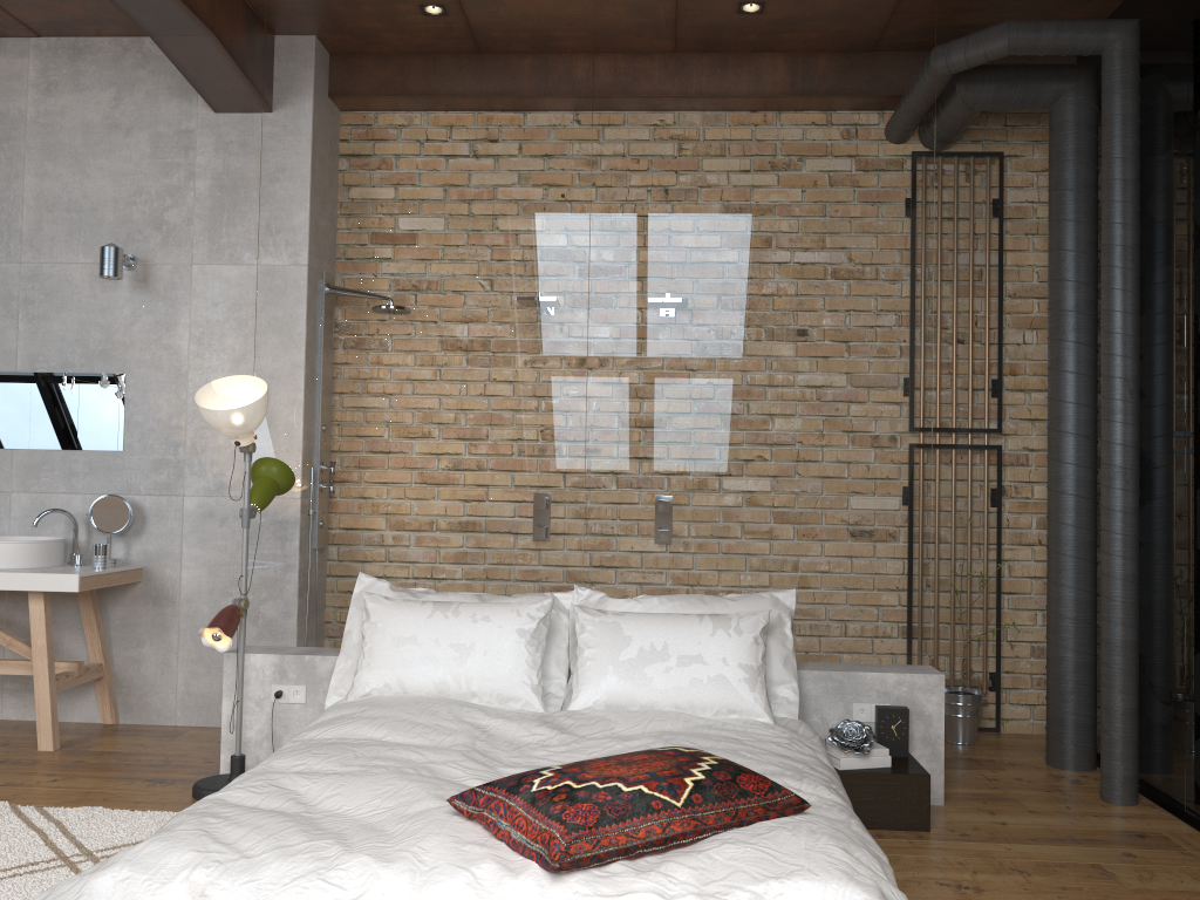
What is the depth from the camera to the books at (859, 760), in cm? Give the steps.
Edges: (831, 760), (891, 758)
True size parallel to the image plane ≈ 22.0 cm
Apparent size = √((891 − 831)² + (760 − 758)²) = 60 px
Focal length ≈ 1040 px
Depth = focal length × true size / apparent size = 1040 × 22.0 / 60 = 381.3 cm
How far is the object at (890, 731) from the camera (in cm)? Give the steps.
Edges: (893, 706), (892, 757)
True size parallel to the image plane ≈ 19.6 cm
Apparent size = √((893 − 892)² + (757 − 706)²) = 51 px
Depth = focal length × true size / apparent size = 1040 × 19.6 / 51 = 399.7 cm
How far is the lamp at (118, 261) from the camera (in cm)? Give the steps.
Edges: (99, 261), (136, 261)
True size parallel to the image plane ≈ 17.8 cm
Apparent size = 136 − 99 = 37 px
Depth = focal length × true size / apparent size = 1040 × 17.8 / 37 = 500.3 cm
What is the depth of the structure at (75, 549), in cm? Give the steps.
Edges: (35, 517), (83, 564)
True size parallel to the image plane ≈ 31.7 cm
Apparent size = √((83 − 35)² + (564 − 517)²) = 67 px
Depth = focal length × true size / apparent size = 1040 × 31.7 / 67 = 492.1 cm
